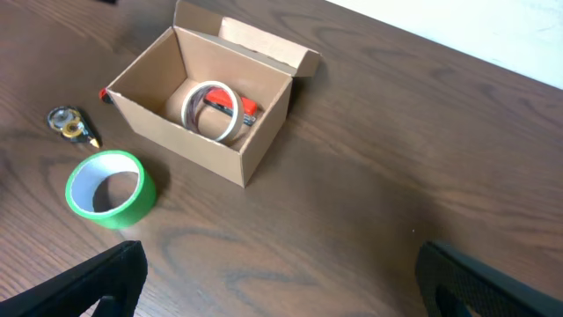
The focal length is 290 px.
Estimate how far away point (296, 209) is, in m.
0.393
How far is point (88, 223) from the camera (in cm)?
36.4
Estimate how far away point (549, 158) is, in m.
0.460
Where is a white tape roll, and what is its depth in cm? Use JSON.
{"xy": [235, 124], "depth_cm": 39.0}
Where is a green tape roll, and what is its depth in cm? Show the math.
Position in the image: (106, 163)
Edges: (87, 159), (133, 224)
Apparent span = √((133 - 87)² + (224 - 159)²) = 80 px
Physical span ≈ 9.8 cm
Distance from the camera = focal length × physical span / apparent span = 290 × 9.8 / 80 = 35.5 cm
